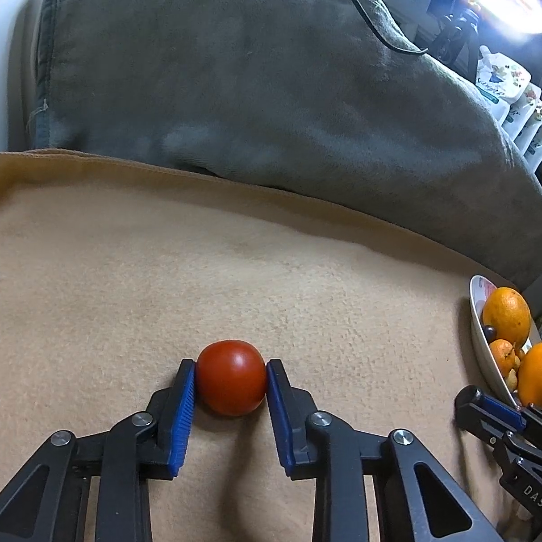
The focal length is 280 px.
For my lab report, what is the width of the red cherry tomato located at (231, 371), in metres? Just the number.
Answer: 0.029
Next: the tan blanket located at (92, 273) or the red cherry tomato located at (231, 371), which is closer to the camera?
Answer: red cherry tomato
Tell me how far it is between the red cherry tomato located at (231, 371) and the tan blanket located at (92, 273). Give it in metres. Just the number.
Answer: 0.094
